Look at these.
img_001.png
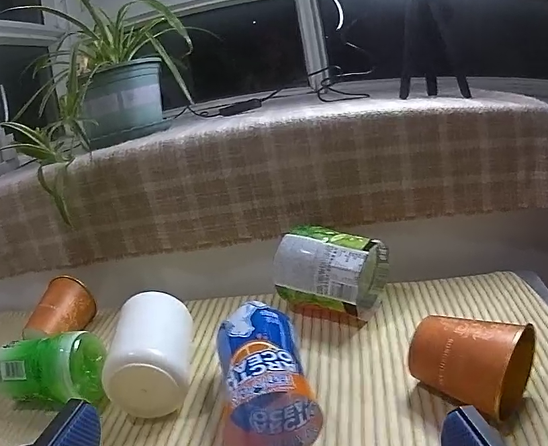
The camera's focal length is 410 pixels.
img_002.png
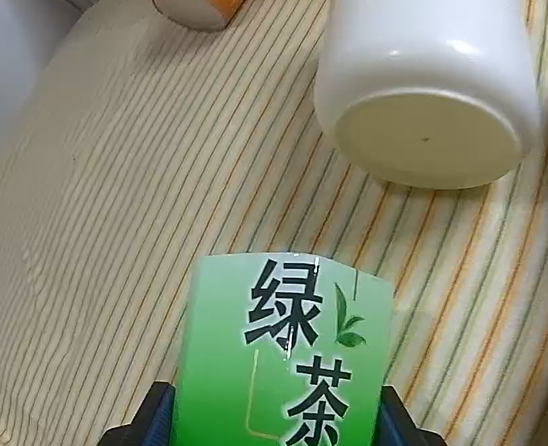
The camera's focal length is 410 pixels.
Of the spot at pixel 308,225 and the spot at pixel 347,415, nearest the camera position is the spot at pixel 347,415.
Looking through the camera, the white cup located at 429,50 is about 0.08 m away.
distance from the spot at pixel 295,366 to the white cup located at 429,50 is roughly 0.08 m
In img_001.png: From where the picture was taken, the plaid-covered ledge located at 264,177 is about 0.48 m away.
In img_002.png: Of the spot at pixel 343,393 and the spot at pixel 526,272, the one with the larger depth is the spot at pixel 526,272.
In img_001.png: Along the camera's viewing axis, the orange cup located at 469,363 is 0.26 m out.
